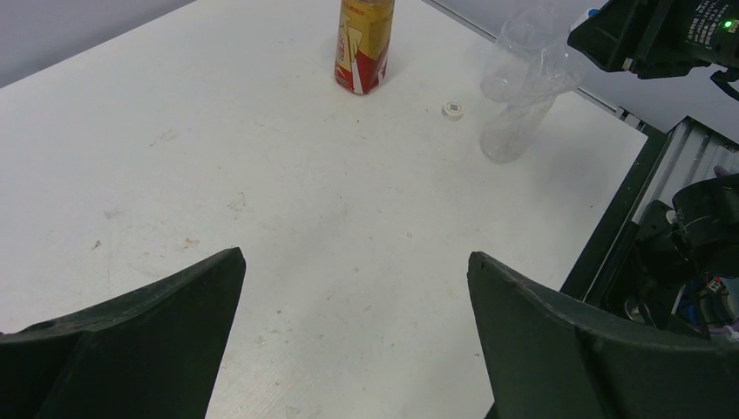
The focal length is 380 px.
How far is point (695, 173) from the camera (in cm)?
56.3
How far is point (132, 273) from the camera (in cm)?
39.4
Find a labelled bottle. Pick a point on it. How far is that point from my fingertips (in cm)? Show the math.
Where the fingertips would meet: at (354, 257), depth ≈ 14.9 cm
Labelled bottle: at (365, 21), depth ≈ 45.5 cm
Ahead = object depth - fingertip depth = 45.5 - 14.9 = 30.6 cm
Right of the fingertips ≈ 0.3 cm
Down from the fingertips ≈ -25.0 cm
Distance = sqrt(ahead^2 + right^2 + down^2) = sqrt(30.6^2 + 0.3^2 + (-25.0)^2) = 39.5 cm
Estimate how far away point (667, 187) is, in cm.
54.4
